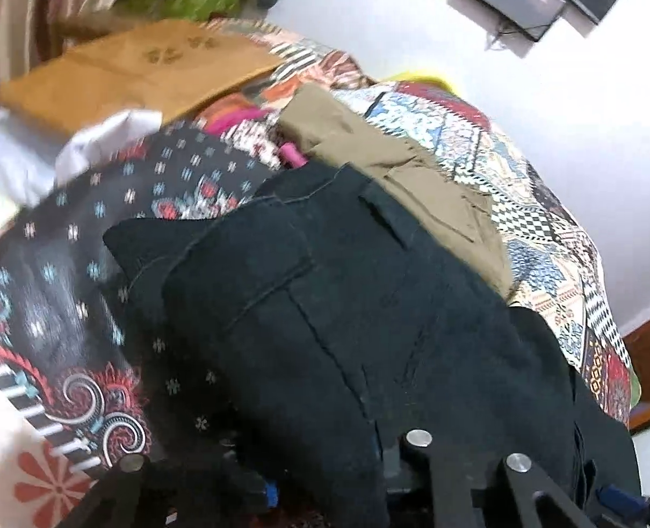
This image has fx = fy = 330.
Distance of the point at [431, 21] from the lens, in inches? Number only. 43.8
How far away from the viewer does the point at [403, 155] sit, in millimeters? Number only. 371
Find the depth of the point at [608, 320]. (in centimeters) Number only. 41.7
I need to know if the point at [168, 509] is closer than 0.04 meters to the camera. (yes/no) No
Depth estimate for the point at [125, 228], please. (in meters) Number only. 0.126
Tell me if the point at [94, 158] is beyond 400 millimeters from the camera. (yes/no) No
